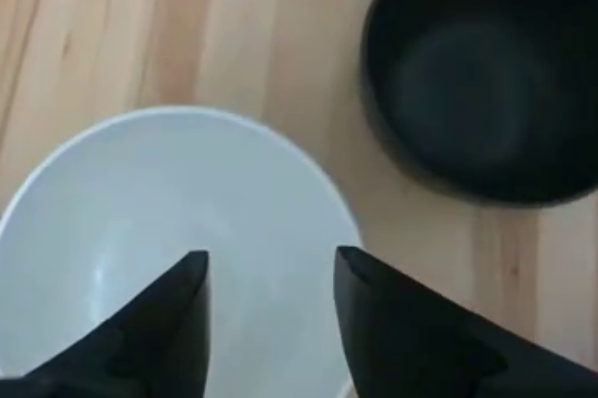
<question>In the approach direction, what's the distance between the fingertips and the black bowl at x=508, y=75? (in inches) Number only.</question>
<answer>9.2</answer>
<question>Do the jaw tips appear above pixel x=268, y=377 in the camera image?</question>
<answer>yes</answer>
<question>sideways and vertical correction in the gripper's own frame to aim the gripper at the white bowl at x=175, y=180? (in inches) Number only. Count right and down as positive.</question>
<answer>[-1.2, +1.2]</answer>
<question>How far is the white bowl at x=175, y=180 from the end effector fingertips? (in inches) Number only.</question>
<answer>5.8</answer>
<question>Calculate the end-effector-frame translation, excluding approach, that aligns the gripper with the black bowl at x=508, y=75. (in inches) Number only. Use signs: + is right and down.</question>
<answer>[+6.5, -0.1]</answer>
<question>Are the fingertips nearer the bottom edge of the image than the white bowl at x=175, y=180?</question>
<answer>yes</answer>
